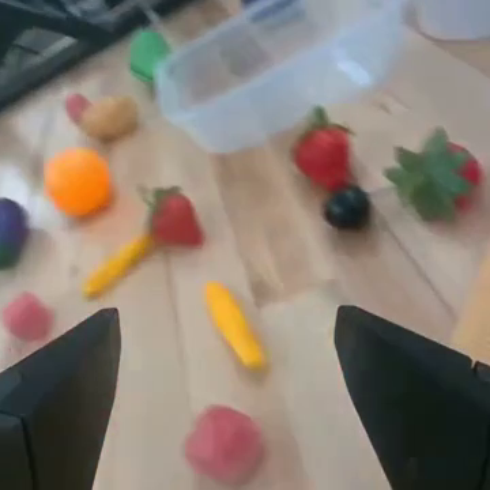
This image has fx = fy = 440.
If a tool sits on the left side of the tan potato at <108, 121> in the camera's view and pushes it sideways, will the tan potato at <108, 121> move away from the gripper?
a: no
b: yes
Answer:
a
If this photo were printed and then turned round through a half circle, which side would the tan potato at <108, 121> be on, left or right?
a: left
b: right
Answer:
b
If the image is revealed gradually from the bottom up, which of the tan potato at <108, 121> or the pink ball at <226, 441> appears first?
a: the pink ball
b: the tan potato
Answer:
a
